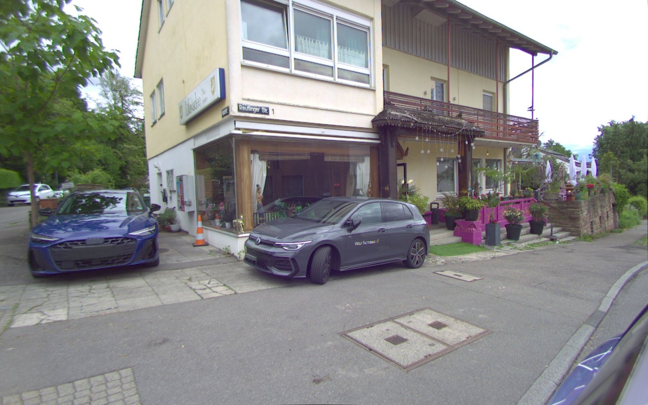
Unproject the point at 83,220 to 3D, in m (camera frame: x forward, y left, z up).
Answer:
(5.50, 3.87, -0.34)

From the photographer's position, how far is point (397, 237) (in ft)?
22.0

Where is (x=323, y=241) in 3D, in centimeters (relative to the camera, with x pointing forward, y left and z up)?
(549, -6, -67)

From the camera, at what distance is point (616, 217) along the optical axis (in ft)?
79.2

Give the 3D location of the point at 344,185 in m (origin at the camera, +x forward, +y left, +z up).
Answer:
(10.76, -0.79, 0.40)

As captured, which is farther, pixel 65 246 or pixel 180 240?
pixel 180 240

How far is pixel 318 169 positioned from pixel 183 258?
5844 millimetres

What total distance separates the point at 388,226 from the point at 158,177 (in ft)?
37.2

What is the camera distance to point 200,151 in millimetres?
9505

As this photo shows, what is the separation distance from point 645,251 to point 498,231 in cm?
439

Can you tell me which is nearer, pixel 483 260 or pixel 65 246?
pixel 65 246

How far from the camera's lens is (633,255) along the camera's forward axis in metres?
9.57

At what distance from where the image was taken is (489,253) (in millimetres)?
9580

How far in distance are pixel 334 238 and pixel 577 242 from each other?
12225 mm

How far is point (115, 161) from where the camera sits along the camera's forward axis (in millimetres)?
43949

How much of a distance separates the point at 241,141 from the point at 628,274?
878 centimetres

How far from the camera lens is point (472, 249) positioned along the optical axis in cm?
999

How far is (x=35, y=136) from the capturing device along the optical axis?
7.25 meters

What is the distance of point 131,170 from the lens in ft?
160

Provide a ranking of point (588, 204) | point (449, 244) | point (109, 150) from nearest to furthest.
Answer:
point (449, 244), point (588, 204), point (109, 150)

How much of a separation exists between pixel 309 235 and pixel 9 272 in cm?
511

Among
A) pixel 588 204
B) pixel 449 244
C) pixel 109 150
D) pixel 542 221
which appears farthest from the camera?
pixel 109 150

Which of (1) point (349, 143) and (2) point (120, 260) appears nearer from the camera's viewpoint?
(2) point (120, 260)
